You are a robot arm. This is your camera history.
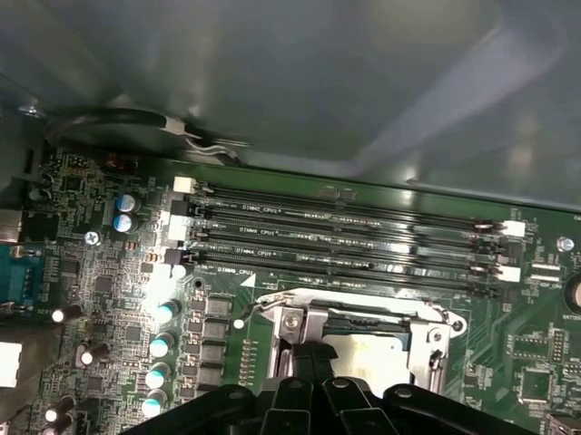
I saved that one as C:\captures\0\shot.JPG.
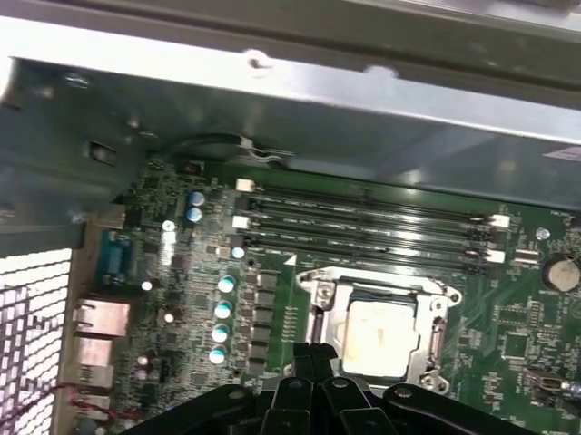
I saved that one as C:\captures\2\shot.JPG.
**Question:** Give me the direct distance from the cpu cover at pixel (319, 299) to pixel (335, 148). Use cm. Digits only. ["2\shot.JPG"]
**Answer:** 9.2

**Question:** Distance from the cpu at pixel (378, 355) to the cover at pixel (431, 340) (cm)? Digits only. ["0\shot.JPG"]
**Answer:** 2.7

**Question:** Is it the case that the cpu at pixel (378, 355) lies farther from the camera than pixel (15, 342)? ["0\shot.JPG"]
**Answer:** Yes

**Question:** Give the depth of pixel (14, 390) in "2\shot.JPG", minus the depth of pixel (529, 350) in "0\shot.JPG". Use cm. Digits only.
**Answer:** -3.7

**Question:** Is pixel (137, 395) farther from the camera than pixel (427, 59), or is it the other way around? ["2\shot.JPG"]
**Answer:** pixel (137, 395)

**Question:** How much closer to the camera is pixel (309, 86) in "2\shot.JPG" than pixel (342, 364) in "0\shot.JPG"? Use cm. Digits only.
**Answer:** 10.0

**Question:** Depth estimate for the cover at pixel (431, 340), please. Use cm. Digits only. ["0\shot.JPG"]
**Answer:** 16.8

